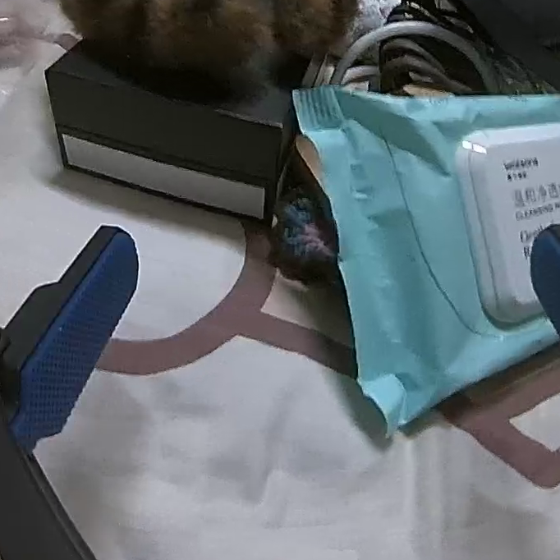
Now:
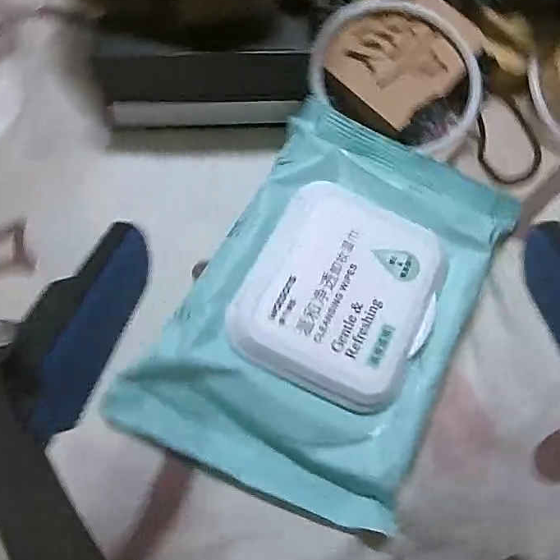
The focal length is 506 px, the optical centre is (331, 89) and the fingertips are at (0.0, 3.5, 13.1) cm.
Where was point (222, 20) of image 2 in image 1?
[194, 68]
